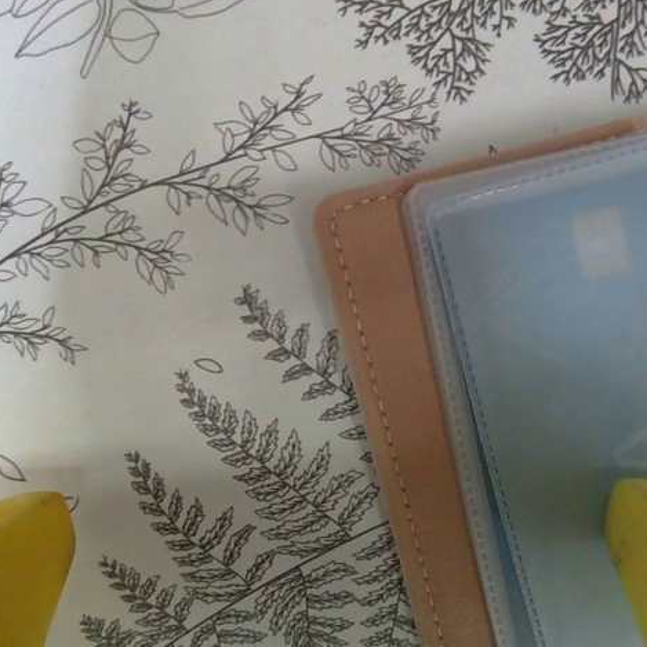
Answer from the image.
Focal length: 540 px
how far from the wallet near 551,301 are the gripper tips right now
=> 5.4 cm
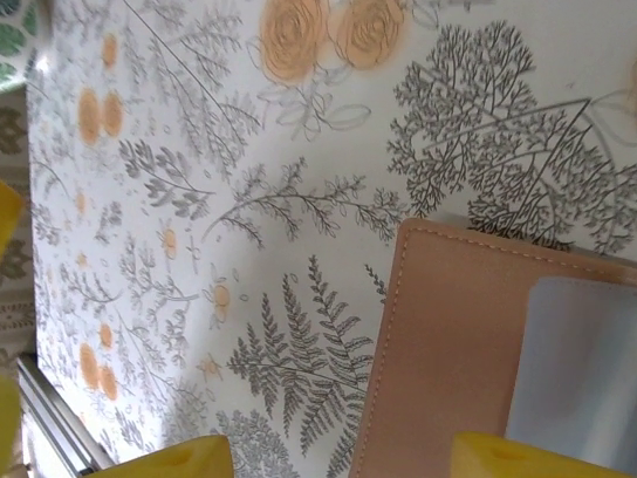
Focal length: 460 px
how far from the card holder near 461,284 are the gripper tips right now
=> 6.4 cm
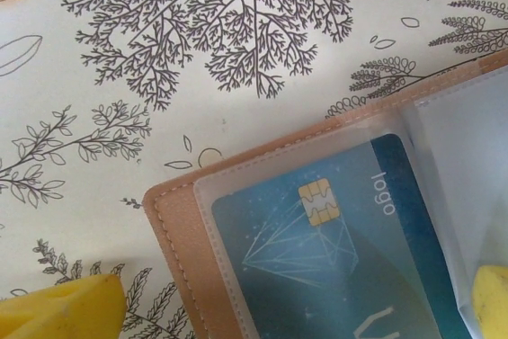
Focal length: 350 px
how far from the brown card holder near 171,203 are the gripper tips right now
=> 4.3 cm
